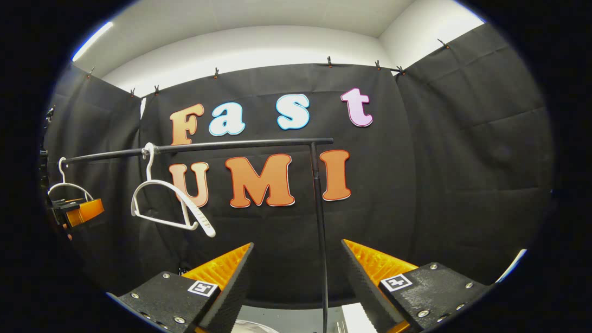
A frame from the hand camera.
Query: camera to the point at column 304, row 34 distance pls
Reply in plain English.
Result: Measured from the camera, the point at column 304, row 34 is 1.396 m away.
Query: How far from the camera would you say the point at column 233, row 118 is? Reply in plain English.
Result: From the viewpoint of this photo, the point at column 233, row 118 is 1.018 m away.
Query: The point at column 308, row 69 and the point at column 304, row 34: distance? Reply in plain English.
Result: The Euclidean distance from the point at column 308, row 69 to the point at column 304, row 34 measures 0.936 m.
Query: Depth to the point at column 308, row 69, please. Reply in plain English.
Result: The distance between the camera and the point at column 308, row 69 comes out to 1.081 m.
